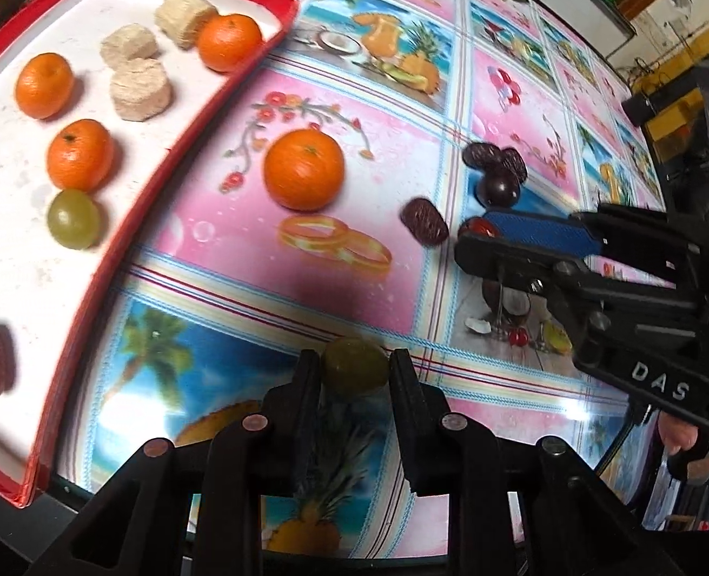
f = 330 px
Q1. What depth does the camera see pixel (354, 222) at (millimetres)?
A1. 159

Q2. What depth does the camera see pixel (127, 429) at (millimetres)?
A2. 104

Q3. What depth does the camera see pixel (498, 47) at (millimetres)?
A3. 259

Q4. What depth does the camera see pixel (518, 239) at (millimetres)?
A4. 141

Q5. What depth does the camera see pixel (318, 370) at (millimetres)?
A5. 113

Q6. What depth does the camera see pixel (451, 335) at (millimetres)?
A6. 163

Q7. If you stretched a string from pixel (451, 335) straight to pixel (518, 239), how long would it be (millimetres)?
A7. 58

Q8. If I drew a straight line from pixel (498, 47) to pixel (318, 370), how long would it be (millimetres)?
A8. 356

